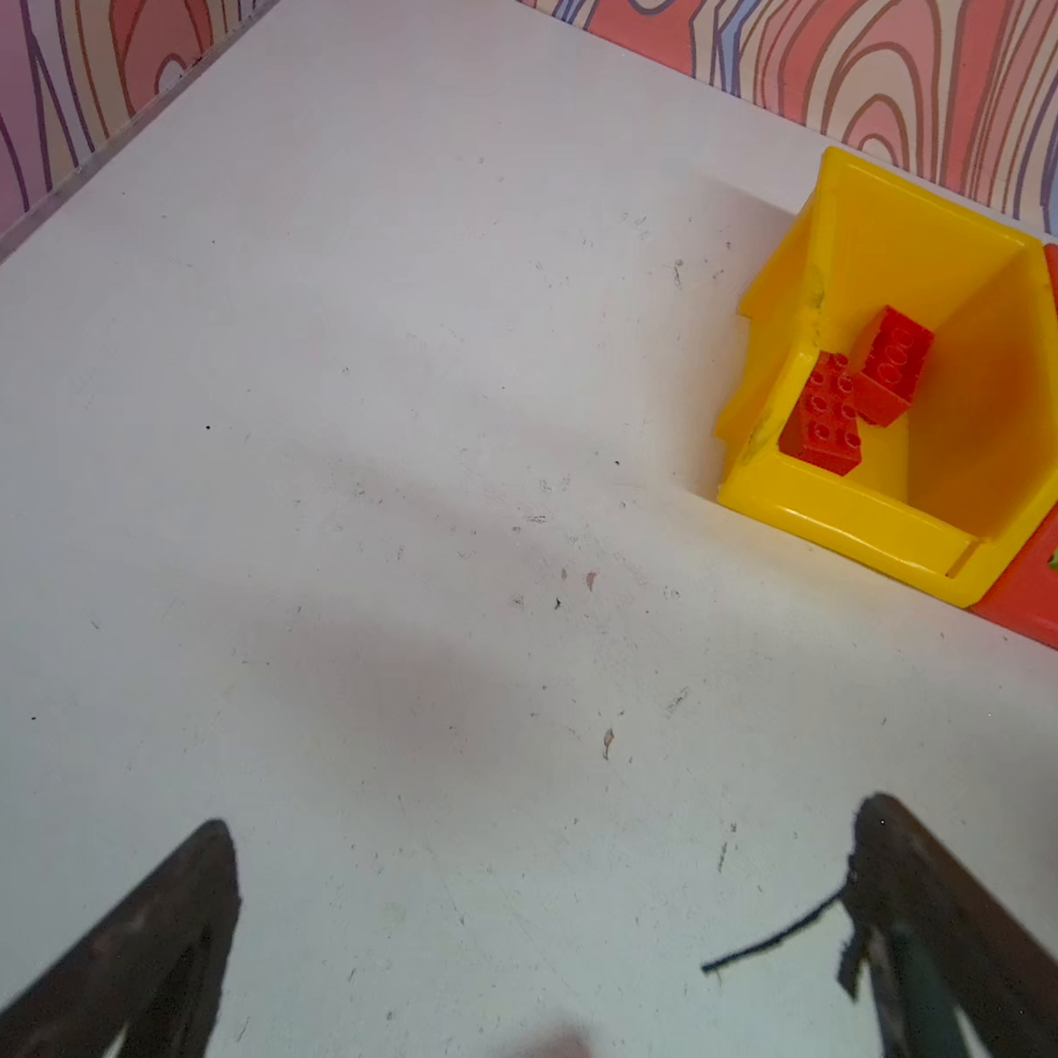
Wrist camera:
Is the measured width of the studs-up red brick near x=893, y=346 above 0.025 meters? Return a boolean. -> True
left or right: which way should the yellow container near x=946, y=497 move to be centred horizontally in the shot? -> Left.
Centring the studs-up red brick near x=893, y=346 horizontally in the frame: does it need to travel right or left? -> Left.
